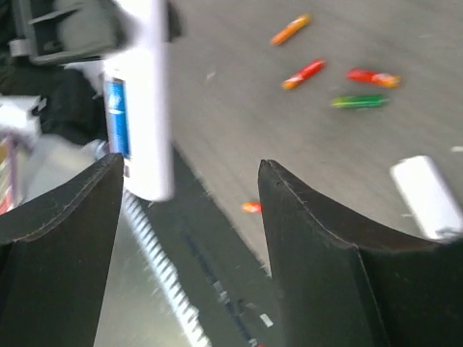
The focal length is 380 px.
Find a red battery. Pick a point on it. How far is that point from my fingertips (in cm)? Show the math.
Where the fingertips would meet: pixel (189, 165), depth ~ 14.9 cm
Red battery: pixel (316, 66), depth ~ 36.3 cm
Forward = object depth - fingertip depth = 36.3 - 14.9 = 21.4 cm
Right of the fingertips ~ 11.8 cm
Down from the fingertips ~ -6.9 cm
Straight-line distance = sqrt(forward**2 + right**2 + down**2) = sqrt(21.4**2 + 11.8**2 + (-6.9)**2) = 25.4 cm
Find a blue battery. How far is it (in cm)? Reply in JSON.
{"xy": [116, 102], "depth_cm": 19.3}
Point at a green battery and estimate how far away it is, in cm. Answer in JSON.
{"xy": [348, 101], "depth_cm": 33.2}
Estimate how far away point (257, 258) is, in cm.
37.0
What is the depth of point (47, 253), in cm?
7.5
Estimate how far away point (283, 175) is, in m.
0.12
